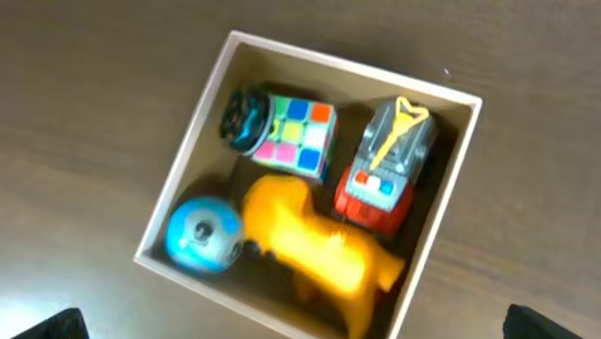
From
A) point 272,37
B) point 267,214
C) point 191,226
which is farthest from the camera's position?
point 272,37

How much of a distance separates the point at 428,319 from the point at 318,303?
93mm

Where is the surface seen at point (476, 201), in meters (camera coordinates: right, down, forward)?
(0.151, 0.028, 0.355)

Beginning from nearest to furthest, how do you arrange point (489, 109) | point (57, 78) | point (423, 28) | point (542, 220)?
point (542, 220), point (489, 109), point (423, 28), point (57, 78)

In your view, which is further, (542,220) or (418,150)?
(542,220)

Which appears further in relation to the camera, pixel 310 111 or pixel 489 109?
pixel 489 109

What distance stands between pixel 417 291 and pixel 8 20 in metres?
0.573

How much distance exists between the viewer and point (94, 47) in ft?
1.530

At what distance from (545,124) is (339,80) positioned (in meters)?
0.186

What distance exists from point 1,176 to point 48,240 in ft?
0.342

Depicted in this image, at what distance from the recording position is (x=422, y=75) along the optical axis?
0.386 metres

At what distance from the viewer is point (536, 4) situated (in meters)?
0.381

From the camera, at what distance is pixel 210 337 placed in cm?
37.2

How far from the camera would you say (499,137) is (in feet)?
1.188

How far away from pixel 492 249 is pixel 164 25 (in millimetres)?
402

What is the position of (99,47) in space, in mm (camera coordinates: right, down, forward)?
(-233, -142, 465)

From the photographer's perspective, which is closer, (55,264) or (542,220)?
(542,220)

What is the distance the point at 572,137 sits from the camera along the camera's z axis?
351 mm

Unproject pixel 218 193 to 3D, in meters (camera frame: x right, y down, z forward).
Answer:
(-0.076, 0.023, 0.376)

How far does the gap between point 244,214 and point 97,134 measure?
0.224 m

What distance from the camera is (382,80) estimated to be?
292 mm

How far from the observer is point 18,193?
44.5cm

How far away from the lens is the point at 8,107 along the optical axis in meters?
0.473
